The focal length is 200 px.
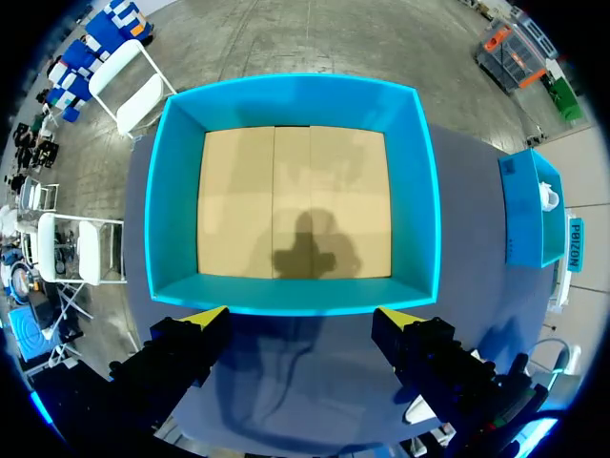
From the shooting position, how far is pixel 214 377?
0.343 meters

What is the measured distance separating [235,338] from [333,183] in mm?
345

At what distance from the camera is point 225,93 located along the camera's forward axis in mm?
231

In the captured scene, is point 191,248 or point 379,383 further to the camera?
point 379,383

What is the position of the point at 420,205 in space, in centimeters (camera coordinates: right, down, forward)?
(15.9, -3.8, 23.9)

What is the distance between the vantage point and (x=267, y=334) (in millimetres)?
344

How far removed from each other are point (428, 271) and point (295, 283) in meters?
0.196

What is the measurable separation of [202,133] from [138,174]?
7.94 inches

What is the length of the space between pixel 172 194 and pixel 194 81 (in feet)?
5.772

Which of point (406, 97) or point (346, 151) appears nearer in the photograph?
point (406, 97)

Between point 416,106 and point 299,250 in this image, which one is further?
point 299,250

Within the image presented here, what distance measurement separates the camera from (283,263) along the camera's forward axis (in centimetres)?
33.8

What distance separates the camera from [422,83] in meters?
1.224

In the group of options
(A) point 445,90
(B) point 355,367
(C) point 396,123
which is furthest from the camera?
(A) point 445,90

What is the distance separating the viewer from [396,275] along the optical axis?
0.317 meters

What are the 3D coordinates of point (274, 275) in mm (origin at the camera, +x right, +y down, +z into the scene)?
(-49, 71, 338)

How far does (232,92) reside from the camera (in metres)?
0.231

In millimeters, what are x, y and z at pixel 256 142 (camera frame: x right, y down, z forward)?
(-86, -168, 339)

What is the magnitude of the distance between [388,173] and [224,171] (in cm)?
30.3

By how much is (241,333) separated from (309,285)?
0.177m

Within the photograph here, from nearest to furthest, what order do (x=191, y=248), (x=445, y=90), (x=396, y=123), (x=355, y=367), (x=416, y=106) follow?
(x=416, y=106) → (x=396, y=123) → (x=191, y=248) → (x=355, y=367) → (x=445, y=90)

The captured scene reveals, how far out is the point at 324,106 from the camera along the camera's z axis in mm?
279

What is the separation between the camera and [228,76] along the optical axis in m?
1.202
